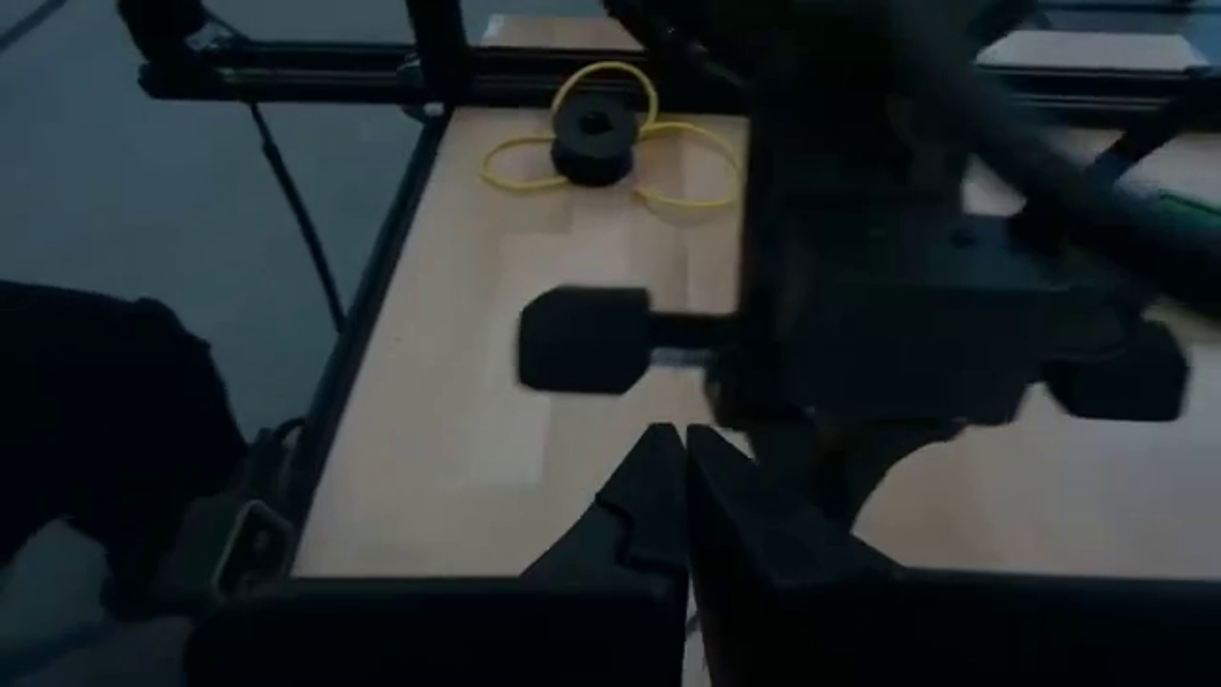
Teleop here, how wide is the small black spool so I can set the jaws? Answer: 2.3 in
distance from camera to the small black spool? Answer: 19.0 in
